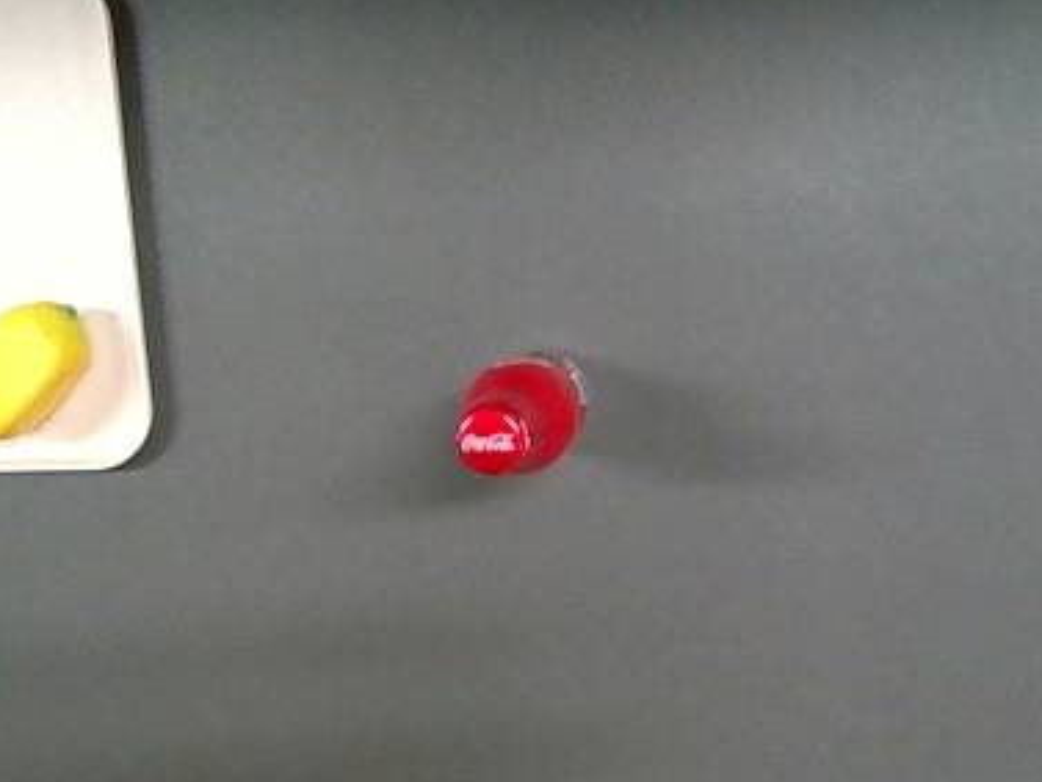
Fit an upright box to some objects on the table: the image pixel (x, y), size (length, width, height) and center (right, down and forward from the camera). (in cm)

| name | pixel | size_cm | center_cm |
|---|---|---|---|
| red coca-cola bottle | [521, 415] | [4.4, 4.0, 18.8] | [0.8, 0.5, 49.6] |

